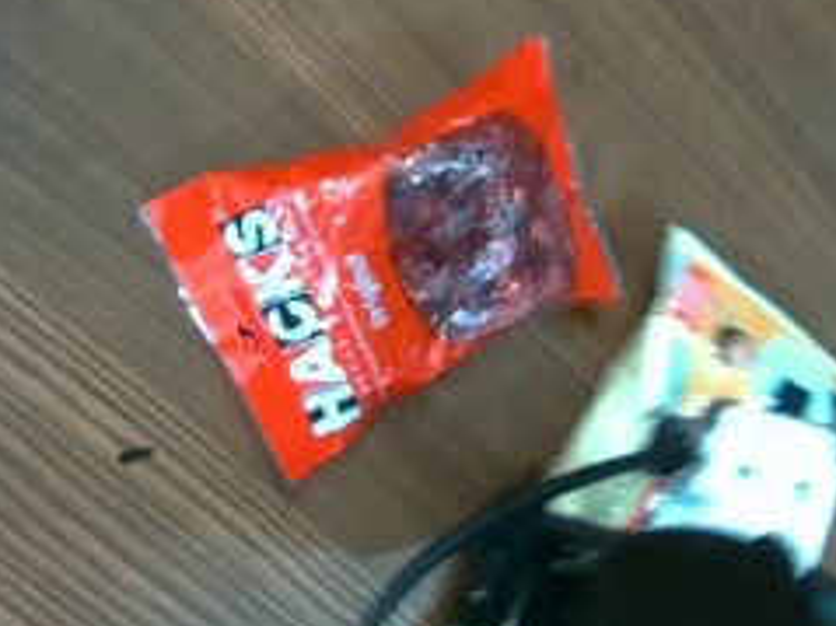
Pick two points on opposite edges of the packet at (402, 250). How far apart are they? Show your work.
Actual size ~ 15.5 cm
Edges: (214, 345), (574, 165)
Size in pixels = sqrt((574 - 214)**2 + (345 - 165)**2) = 402 px
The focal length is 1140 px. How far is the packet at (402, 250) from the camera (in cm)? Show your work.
Depth = focal length * actual size / size in pixels = 1140 * 15.5 / 402 = 44.0 cm
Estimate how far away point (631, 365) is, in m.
0.488
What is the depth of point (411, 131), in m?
0.425
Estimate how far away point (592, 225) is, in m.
0.455
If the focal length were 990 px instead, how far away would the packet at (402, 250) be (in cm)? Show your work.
Depth = focal length * actual size / size in pixels = 990 * 15.5 / 402 = 38.2 cm
